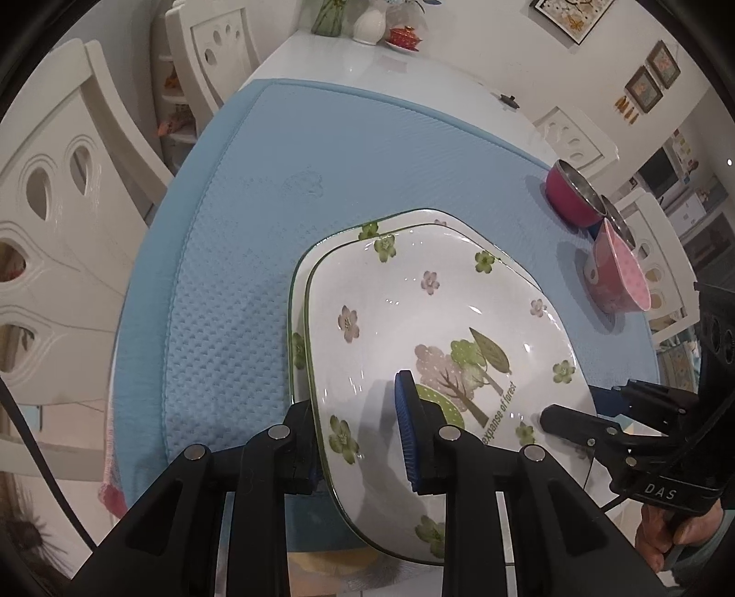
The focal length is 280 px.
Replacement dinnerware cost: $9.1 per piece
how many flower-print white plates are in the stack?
two
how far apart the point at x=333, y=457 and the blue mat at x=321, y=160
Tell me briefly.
~0.235m
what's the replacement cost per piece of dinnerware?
$9.1
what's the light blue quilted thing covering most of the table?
a table mat
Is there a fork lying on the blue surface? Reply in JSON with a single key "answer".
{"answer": "no"}
